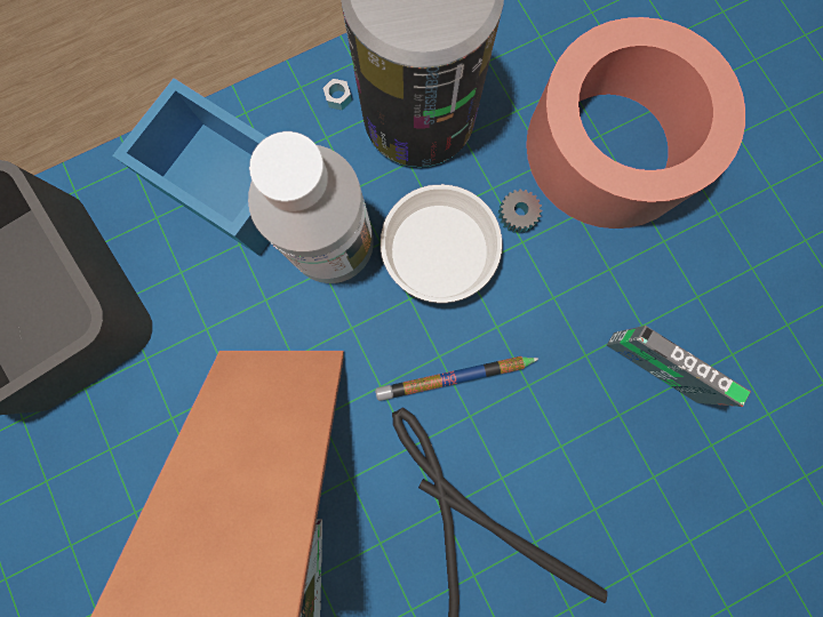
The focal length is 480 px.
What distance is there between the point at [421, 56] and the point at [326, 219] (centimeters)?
8 centimeters.

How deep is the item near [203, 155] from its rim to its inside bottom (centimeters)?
4 centimeters.

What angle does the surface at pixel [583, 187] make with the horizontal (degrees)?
90°.

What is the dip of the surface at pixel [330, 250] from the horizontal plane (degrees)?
89°.

